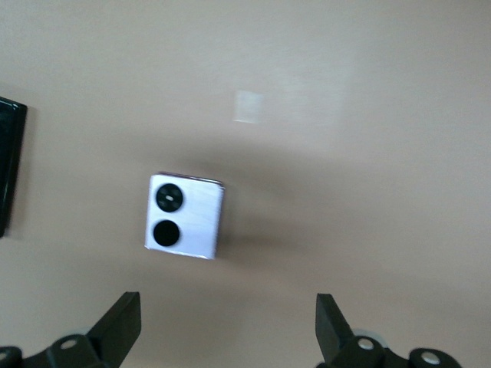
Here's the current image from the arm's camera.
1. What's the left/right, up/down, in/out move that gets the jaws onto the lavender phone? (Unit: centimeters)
5.5 cm to the left, 1.9 cm up, 14.9 cm forward.
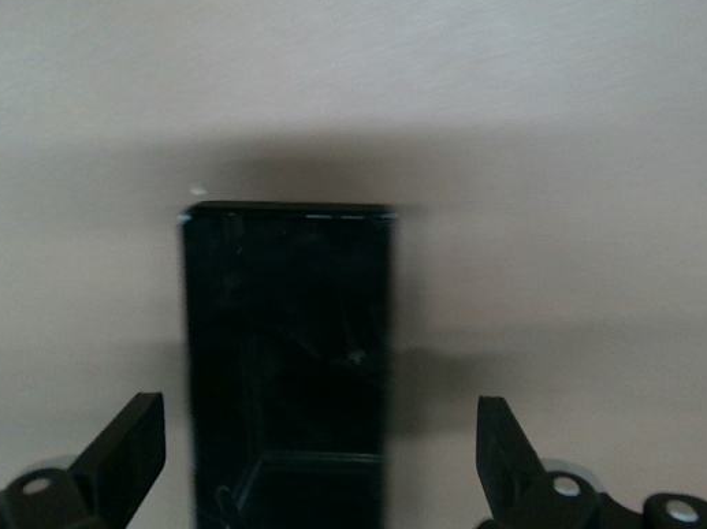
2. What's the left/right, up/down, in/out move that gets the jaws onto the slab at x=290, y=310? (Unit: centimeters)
1.0 cm to the left, 2.9 cm up, 0.7 cm forward.
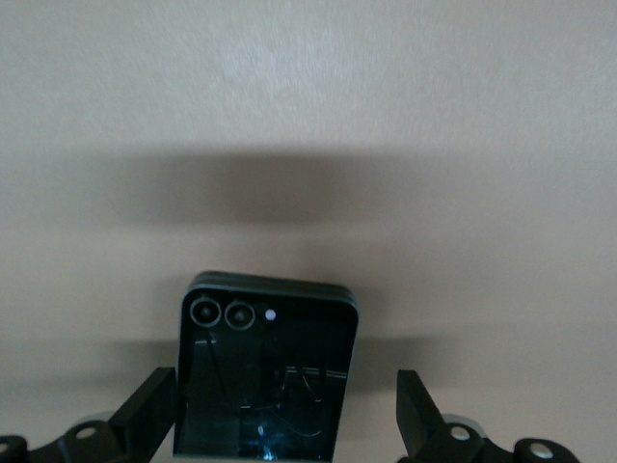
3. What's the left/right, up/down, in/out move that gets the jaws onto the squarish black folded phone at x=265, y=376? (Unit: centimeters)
0.8 cm to the left, 0.6 cm up, 1.3 cm back.
